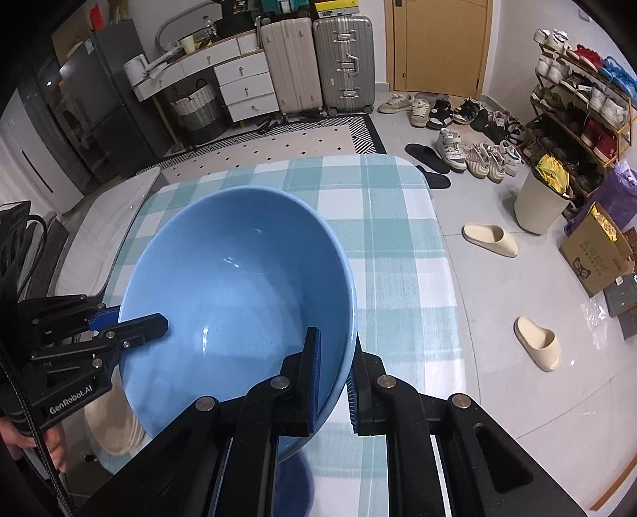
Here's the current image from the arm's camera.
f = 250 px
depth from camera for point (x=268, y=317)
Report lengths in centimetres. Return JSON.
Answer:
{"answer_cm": 17.5}
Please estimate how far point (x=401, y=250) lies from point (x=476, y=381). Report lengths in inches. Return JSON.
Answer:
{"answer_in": 22.9}
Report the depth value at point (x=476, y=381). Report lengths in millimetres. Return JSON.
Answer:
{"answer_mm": 621}
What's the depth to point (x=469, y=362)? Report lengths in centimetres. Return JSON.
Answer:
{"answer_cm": 65.4}
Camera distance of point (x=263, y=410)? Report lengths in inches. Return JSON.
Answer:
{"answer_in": 2.5}
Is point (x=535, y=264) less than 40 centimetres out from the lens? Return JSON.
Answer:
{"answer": false}
